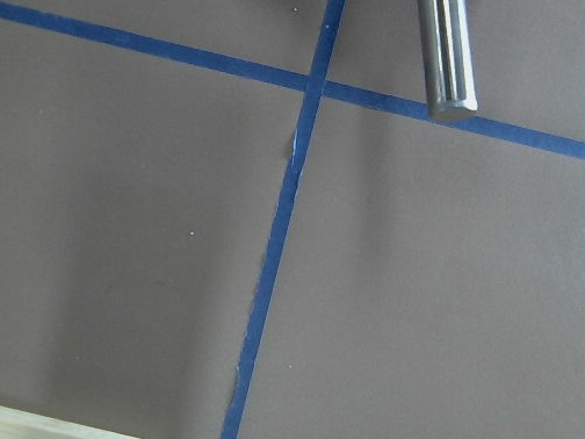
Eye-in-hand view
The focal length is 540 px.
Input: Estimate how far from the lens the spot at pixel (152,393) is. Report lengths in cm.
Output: Close to 32.9 centimetres.
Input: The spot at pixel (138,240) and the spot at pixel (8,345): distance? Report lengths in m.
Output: roughly 0.103 metres
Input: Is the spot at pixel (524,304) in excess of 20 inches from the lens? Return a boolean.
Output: false
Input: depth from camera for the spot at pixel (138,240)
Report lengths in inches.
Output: It's about 12.8 inches away.
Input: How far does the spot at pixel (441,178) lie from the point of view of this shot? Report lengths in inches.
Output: The spot at pixel (441,178) sits about 12.7 inches away.
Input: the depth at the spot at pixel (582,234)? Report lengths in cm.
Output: That's 32.7 centimetres.
